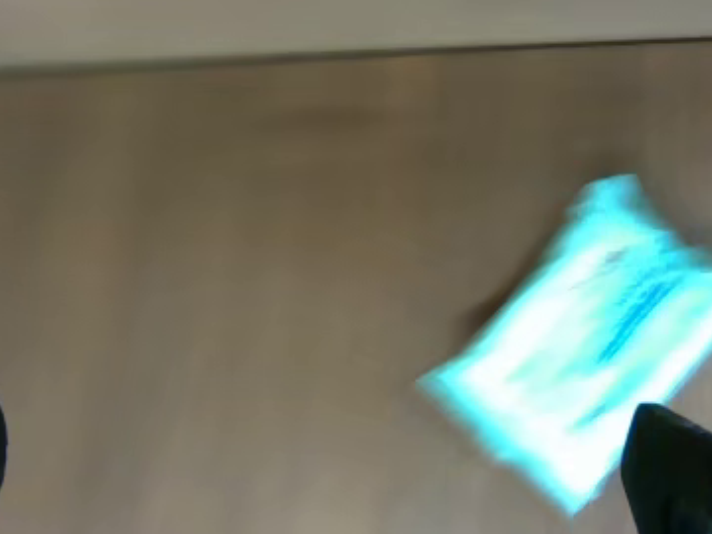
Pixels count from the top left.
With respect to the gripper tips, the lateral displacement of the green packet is 12.7 cm right.
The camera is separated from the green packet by 28.2 cm.
